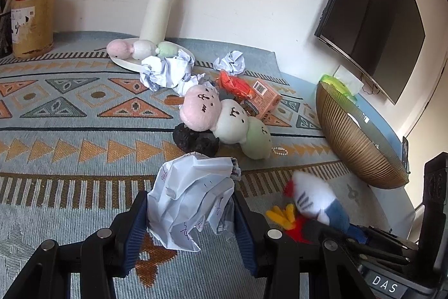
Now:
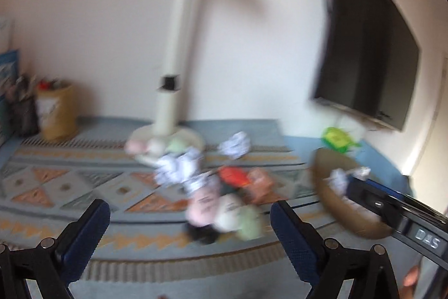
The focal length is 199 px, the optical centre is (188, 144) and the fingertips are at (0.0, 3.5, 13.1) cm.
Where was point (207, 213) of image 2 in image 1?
[207, 113]
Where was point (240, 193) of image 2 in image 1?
[241, 105]
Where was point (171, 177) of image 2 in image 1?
[159, 78]
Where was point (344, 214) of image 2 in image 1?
[354, 151]
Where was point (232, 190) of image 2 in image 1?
[233, 98]
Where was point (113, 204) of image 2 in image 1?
[83, 109]
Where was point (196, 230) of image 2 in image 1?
[189, 140]
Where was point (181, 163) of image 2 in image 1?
[171, 63]
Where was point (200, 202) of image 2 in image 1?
[199, 97]
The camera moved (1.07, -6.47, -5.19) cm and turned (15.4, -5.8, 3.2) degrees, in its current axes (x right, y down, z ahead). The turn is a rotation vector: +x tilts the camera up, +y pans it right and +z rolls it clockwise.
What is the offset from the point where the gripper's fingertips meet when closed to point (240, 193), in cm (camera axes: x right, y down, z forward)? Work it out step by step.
Same point in image 1: (241, 105)
Lens distortion: too large to triangulate
Estimated depth ≈ 31.1 cm
Right of the camera ≈ 8.5 cm
Down from the camera ≈ 8.0 cm
Offset = (right, down, depth) − fingertips = (8.5, 8.0, 31.1) − (0.0, 3.5, 13.1) = (8.5, 4.5, 18.0) cm
Would the fingertips close on that exact spot? no
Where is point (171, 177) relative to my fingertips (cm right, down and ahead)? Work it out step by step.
Same point in image 1: (159, 78)
Lens distortion: small
Without the rotation = (159, 78) rotated by (-15.4, 5.8, -3.2) degrees = (178, 135)
Disparity in y = 135 − 177 = -42 px
Pixels from centre = 135 − 144 = -9 px
Depth = (focal length × move down − pixels from centre × move ahead) ÷ disparity = (199 × (-6.47) − (-9) × (-5.19)) ÷ (-42) = (-1287.53 − 46.71) ÷ (-42) = -1334.24 ÷ (-42) = 31.8 cm
Right of the camera ≈ -2.6 cm
Down from the camera ≈ 5.2 cm
Offset = (right, down, depth) − fingertips = (-2.6, 5.2, 31.8) − (0.0, 3.5, 13.1) = (-2.6, 1.7, 18.7) cm
Would the fingertips close on that exact spot? no
